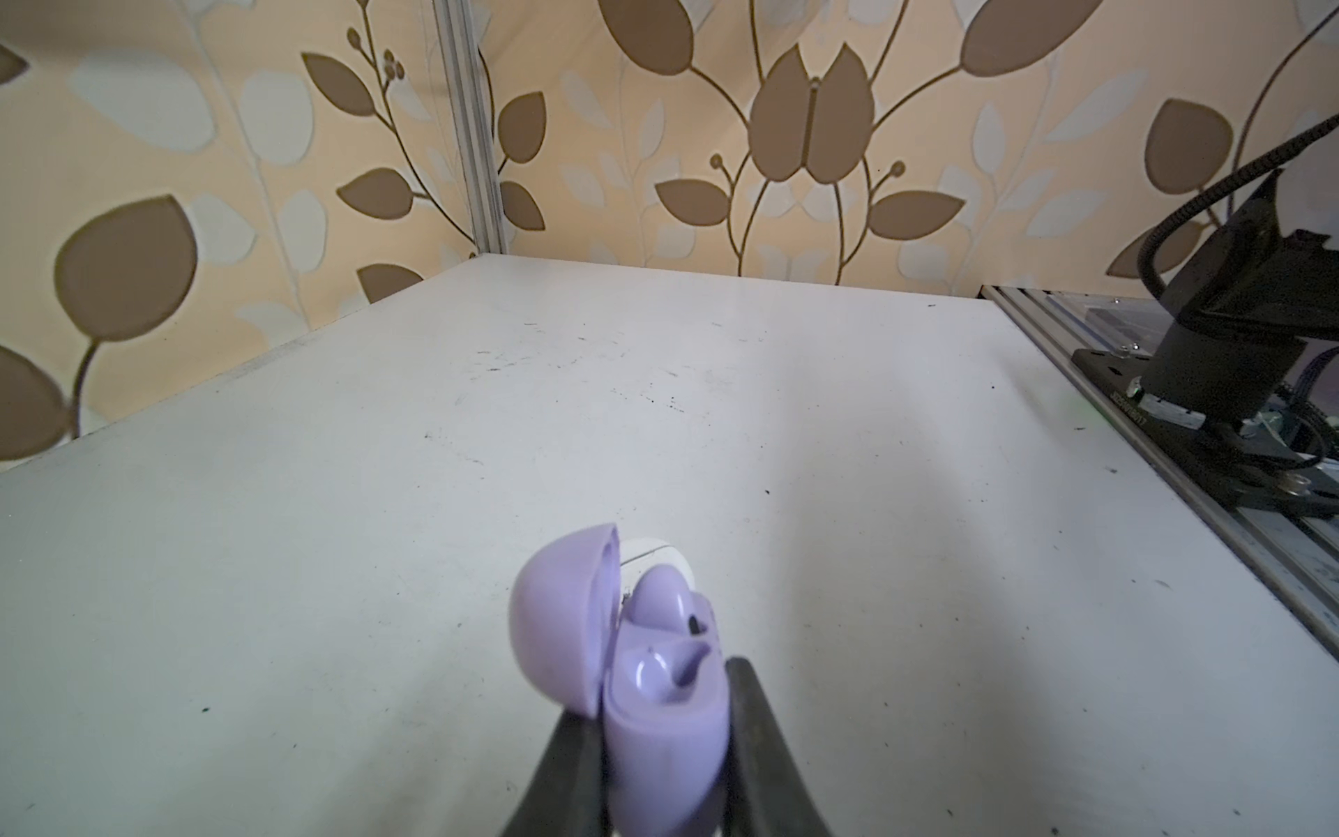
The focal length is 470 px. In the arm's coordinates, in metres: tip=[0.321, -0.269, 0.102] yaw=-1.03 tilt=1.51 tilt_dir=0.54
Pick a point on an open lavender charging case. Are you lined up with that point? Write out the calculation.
Open lavender charging case: at (662, 754)
Where the gripper would land if it went straight down: (665, 687)
Error right in the image ≈ -0.001 m
Error up in the image ≈ -0.021 m
Image right, in the arm's axes = (cos(yaw), sin(yaw)) = (cos(-1.03), sin(-1.03)) = (0.515, -0.857)
Image up, in the arm's axes = (-sin(yaw), cos(yaw)) = (0.857, 0.515)
Move = error right × image right + error up × image up = -0.001 × (0.515, -0.857) + (-0.021) × (0.857, 0.515) = (-0.019, -0.010) m
New position = tip + move = (0.321, -0.269) + (-0.019, -0.010) = (0.302, -0.279) m
Distance to move = √((-0.019)² + (-0.010)²) = 0.021 m
Lined up (within 0.02 m)? 0.021 ≥ 0.02, so no
